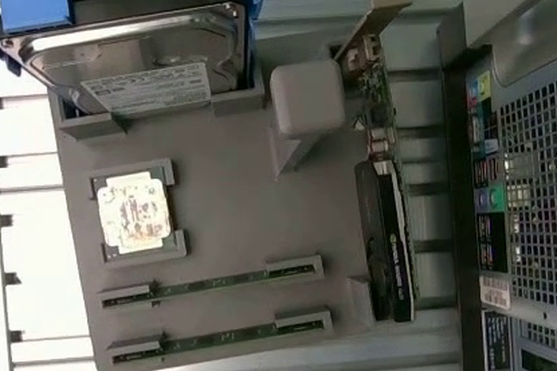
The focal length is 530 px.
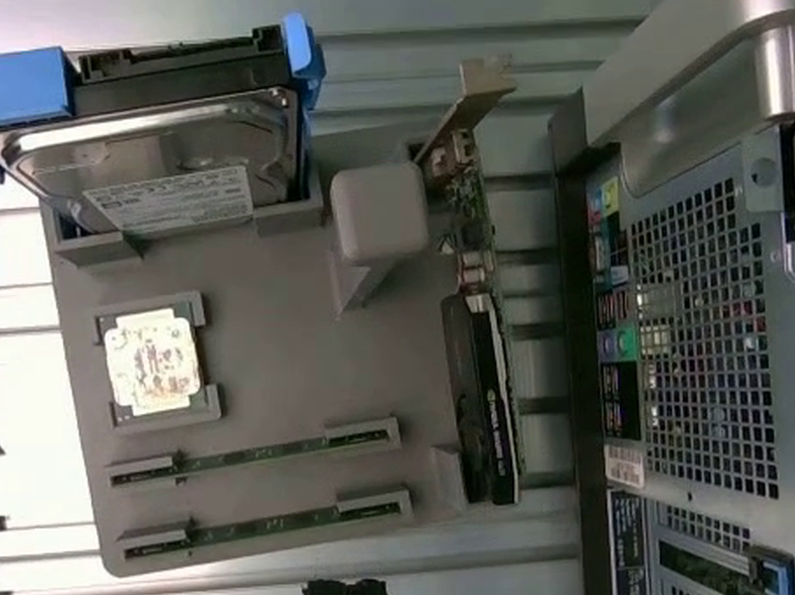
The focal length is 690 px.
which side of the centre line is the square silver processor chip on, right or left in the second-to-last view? Left
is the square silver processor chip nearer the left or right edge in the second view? Left
